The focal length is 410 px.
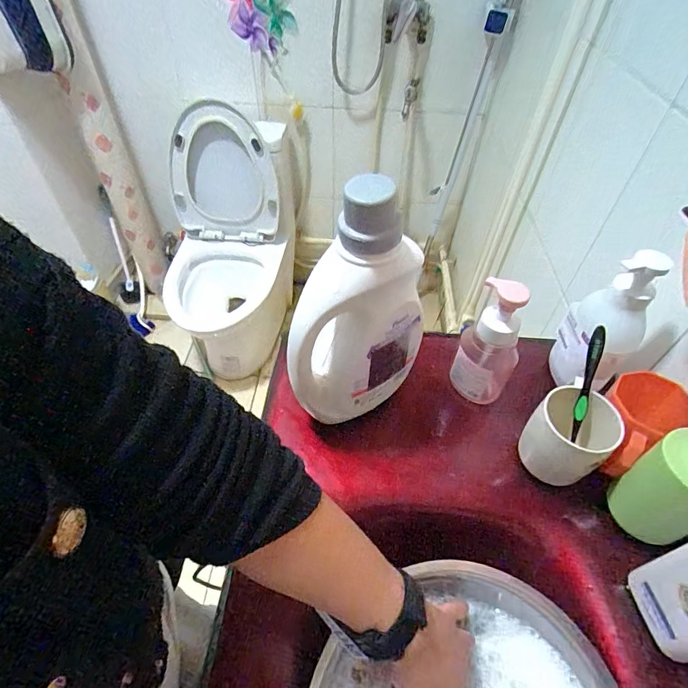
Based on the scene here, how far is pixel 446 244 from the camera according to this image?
172.0 centimetres

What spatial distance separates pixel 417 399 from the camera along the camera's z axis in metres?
0.60

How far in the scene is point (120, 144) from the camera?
1345 millimetres

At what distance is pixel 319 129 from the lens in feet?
4.21

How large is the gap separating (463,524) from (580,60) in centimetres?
93.6

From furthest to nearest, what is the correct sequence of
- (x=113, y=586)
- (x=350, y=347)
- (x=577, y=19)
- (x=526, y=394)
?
(x=577, y=19), (x=526, y=394), (x=350, y=347), (x=113, y=586)

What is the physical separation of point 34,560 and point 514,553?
0.46 m

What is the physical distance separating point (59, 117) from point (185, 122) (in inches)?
14.34

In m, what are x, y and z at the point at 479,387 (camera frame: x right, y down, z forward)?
(0.180, 0.057, 0.550)

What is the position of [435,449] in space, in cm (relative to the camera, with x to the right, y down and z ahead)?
(12.0, 13.9, 54.5)

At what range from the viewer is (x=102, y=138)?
129.7cm

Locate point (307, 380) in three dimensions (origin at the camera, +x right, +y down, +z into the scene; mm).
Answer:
(-42, 43, 483)

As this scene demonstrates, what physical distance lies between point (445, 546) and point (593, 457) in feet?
0.66

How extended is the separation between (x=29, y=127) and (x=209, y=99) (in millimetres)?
535

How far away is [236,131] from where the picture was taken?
1.23m

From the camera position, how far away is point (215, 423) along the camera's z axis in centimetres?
27.2

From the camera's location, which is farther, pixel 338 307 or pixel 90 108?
pixel 90 108

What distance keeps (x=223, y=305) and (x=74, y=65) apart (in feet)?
2.65

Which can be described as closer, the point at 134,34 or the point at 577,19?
the point at 577,19

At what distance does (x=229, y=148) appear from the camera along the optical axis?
128.2 centimetres

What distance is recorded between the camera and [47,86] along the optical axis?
1.17 m

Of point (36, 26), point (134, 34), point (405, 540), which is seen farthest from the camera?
point (134, 34)

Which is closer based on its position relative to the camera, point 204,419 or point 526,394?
point 204,419
